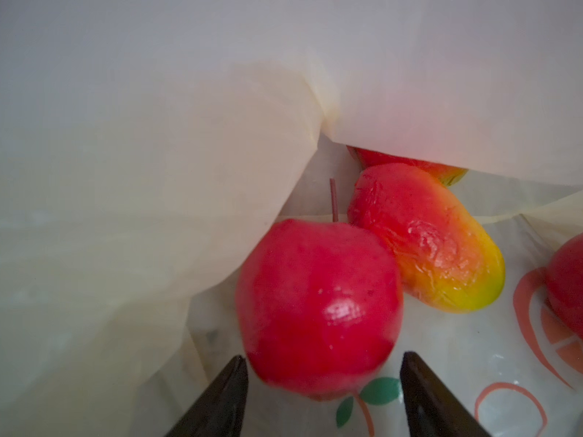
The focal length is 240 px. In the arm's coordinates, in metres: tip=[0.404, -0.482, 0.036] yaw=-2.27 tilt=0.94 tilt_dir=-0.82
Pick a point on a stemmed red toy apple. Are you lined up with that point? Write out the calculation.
Stemmed red toy apple: at (318, 303)
Going straight down, the gripper lands at: (324, 365)
Error right in the image ≈ -0.006 m
Error up in the image ≈ 0.018 m
Image right, in the arm's axes = (cos(yaw), sin(yaw)) = (cos(-2.27), sin(-2.27)) = (-0.644, -0.765)
Image up, in the arm's axes = (-sin(yaw), cos(yaw)) = (0.765, -0.644)
Move = error right · image right + error up · image up = -0.006 · (-0.644, -0.765) + 0.018 · (0.765, -0.644) = (0.018, -0.007) m
New position = tip + move = (0.404, -0.482) + (0.018, -0.007) = (0.422, -0.489) m
Length of the move = √(0.018² + (-0.007)²) = 0.019 m
Lined up (within 0.02 m)? 0.019 < 0.02, so yes
